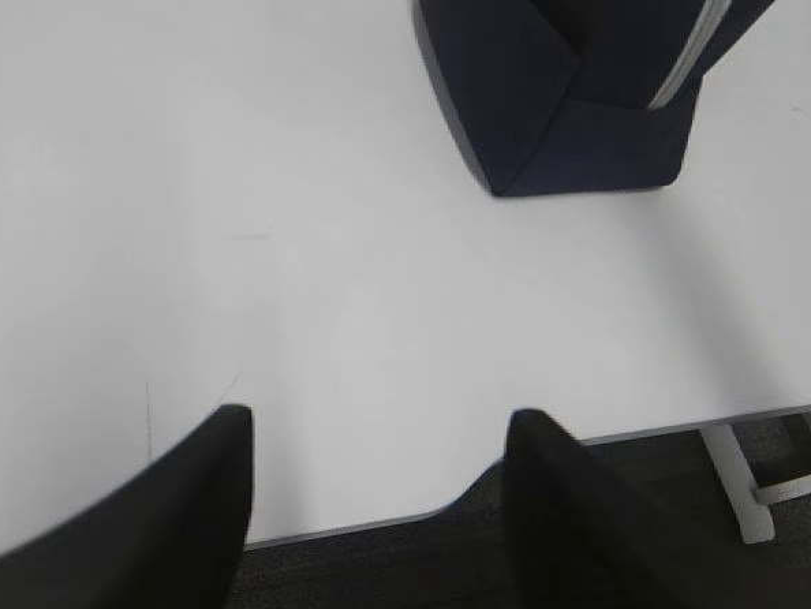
### I want to touch the lunch bag at column 552, row 96. How should I move, in my own frame? (Unit: millimeters) Roughly is fine. Number only. Positive means right and up and forward.
+97, +46, +301

